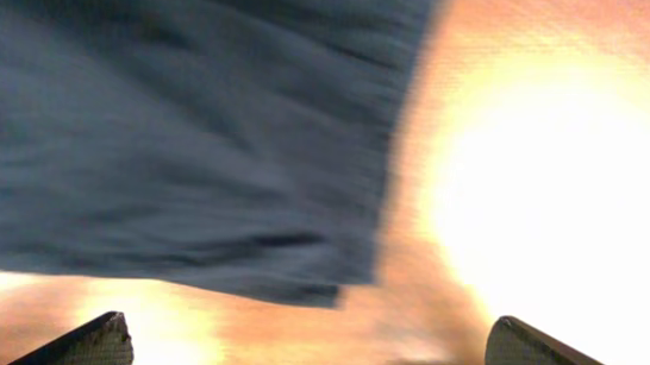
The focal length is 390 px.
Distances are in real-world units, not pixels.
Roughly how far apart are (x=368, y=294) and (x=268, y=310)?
69mm

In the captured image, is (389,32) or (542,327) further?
(542,327)

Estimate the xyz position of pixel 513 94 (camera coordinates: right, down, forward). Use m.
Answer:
(0.097, -0.046, 0.204)

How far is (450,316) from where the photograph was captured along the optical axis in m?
0.259

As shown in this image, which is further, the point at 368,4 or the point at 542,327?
the point at 542,327

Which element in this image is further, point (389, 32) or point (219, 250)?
point (219, 250)

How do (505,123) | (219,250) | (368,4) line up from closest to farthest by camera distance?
1. (368,4)
2. (505,123)
3. (219,250)

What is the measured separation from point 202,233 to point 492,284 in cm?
18.7

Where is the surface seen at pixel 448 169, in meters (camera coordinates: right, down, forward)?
(0.069, -0.007, 0.220)

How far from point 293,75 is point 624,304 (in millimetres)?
253

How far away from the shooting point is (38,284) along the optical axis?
0.258 m

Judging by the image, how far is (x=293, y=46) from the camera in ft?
0.649

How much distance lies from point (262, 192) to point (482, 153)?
126 mm

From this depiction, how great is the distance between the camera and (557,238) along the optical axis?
0.235 meters

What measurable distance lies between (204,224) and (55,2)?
5.55 inches

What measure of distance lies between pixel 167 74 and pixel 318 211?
114mm

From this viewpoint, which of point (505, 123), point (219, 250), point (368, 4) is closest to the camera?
point (368, 4)

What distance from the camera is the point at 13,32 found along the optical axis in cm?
19.8

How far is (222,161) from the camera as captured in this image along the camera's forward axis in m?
0.222

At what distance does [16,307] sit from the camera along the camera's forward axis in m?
0.266

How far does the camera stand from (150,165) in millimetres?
224

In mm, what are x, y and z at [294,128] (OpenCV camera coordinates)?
(-17, -29, 214)

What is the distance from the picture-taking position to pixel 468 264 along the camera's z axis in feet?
0.798
